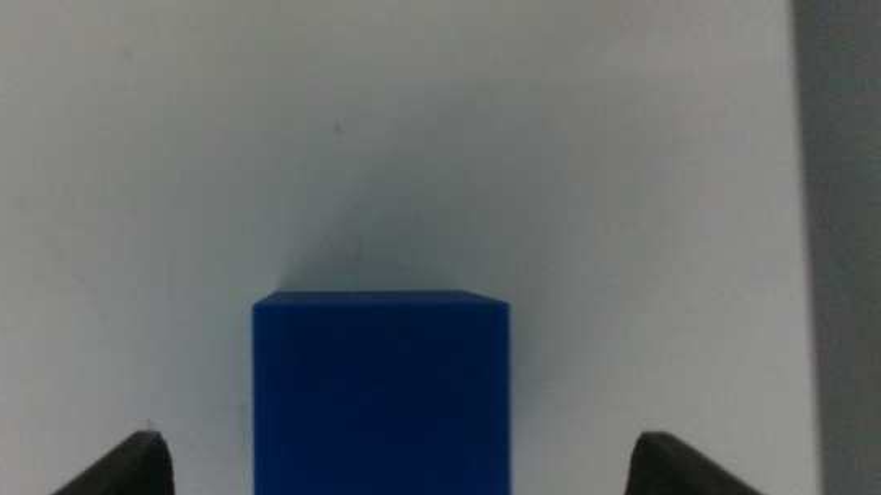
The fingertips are 7.4 cm off the tabletop.
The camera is 19.1 cm above the tabletop.
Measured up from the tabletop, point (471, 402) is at 5.8 cm.
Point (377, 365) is 5.7 cm above the tabletop.
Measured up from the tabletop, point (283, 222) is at 0.0 cm.
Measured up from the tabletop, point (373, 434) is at 5.8 cm.
